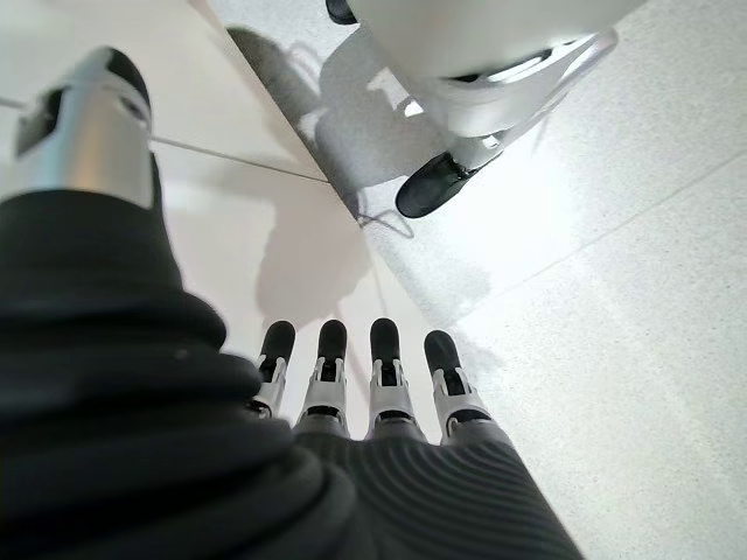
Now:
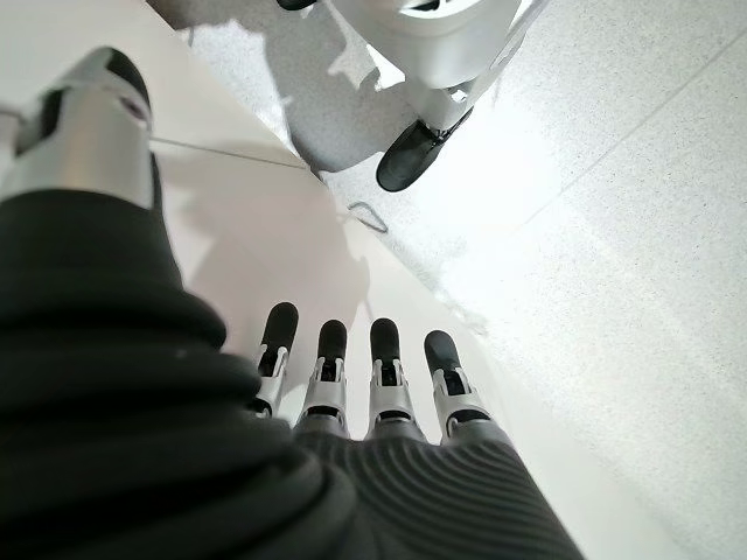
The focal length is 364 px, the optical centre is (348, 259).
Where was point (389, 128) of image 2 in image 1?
[417, 154]
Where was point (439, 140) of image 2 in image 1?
[464, 175]
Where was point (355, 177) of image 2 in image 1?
[374, 197]
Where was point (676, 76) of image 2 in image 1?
[719, 151]
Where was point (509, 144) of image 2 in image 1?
[536, 190]
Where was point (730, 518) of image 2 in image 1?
out of view
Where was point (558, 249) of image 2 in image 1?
[569, 304]
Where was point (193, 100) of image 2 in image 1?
[224, 102]
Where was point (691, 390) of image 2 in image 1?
[683, 474]
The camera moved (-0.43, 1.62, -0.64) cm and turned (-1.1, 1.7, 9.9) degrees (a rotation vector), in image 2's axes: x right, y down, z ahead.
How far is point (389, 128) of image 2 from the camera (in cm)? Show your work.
Match in image 1: (417, 154)
Lens distortion: small
With the camera's turn undone = (417, 154) rotated by (1.1, -1.7, -9.9) degrees = (387, 137)
Shift in y = 137 - 128 = 9 px, too small to triangulate
Estimated depth ≈ 58.0 cm
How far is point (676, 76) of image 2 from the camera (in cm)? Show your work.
Match in image 1: (719, 151)
Lens distortion: too large to triangulate
Estimated depth ≈ 51.3 cm
